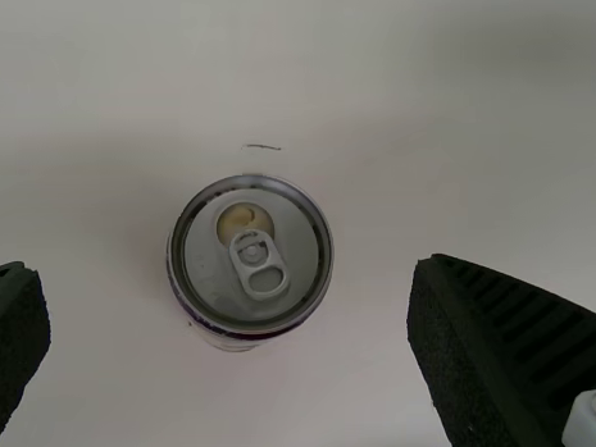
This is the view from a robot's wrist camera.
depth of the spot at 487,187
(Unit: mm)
Roughly 356 millimeters from the viewpoint.
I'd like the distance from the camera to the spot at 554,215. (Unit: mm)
About 359 millimeters from the camera.
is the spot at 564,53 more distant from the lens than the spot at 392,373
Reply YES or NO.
YES
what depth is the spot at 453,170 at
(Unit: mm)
355 millimeters.
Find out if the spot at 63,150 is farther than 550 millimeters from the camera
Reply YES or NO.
NO
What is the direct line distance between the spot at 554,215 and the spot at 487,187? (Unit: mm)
Close to 51 millimeters.
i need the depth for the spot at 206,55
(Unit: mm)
Approximately 348 millimeters.
